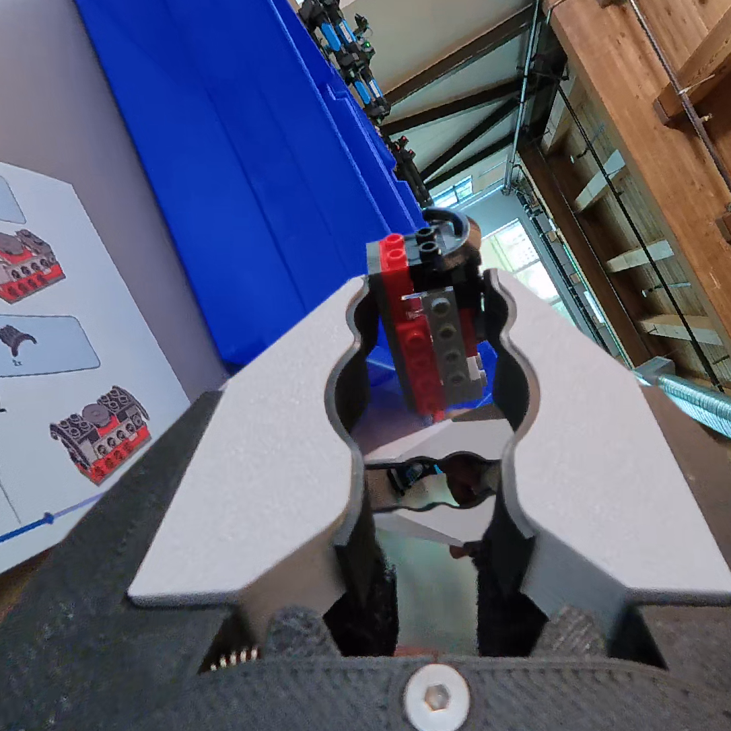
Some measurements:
Tell me how far into the scene the blue bins at column 236, row 136 sits, measured from the camera. Roughly is fine.
approx. 0.27 metres
Tell me how far into the scene pixel column 184, row 229 sits, measured from the camera. Roughly is fine.
approx. 0.28 metres
Tell me how far into the scene pixel column 250, row 33 sits, measured from the camera. Roughly is fine.
approx. 0.27 metres
Tell me how far into the scene pixel column 144, row 350 sits, measured from the camera. Roughly is fine.
approx. 0.23 metres
Tell me how far into the scene pixel column 267, row 362 sits, measured from the camera. Roughly is fine.
approx. 0.10 metres
